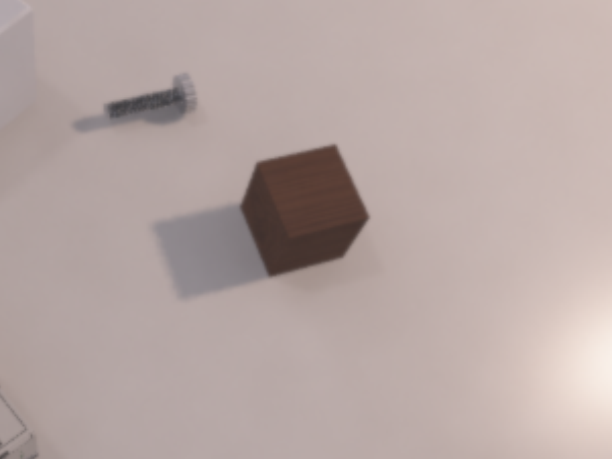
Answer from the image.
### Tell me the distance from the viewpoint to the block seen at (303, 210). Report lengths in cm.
Looks like 36.9cm.

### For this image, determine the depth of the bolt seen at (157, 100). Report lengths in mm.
It's roughly 409mm from the lens.

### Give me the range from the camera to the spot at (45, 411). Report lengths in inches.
I'd say 13.2in.

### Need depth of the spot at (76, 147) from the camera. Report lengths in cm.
The camera is 39.9cm from the spot at (76, 147).

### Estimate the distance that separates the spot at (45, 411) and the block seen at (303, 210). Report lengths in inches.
Just about 5.4in.

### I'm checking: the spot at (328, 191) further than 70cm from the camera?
No

